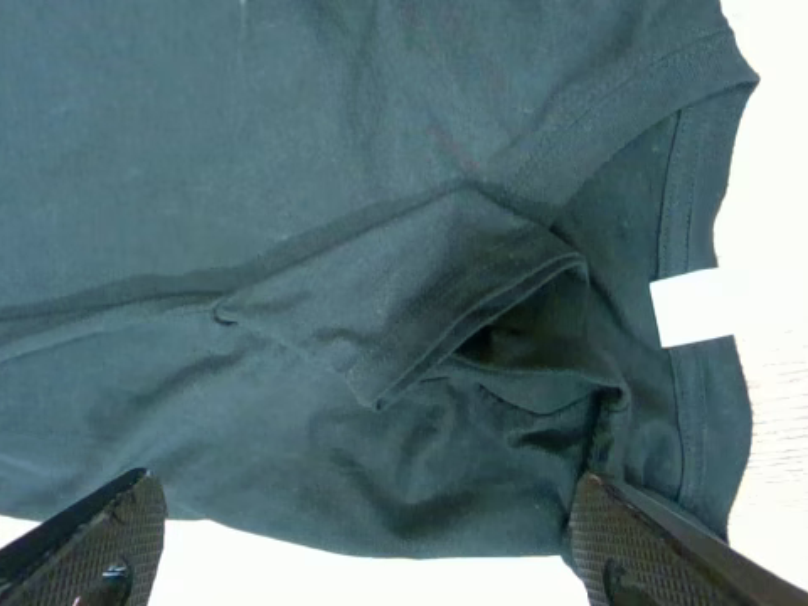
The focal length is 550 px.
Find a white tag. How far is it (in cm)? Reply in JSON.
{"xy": [696, 297], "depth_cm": 22.3}
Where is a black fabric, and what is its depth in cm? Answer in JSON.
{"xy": [258, 241], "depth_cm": 26.3}
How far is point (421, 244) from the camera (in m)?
0.246
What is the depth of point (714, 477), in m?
0.234
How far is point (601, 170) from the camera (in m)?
0.223
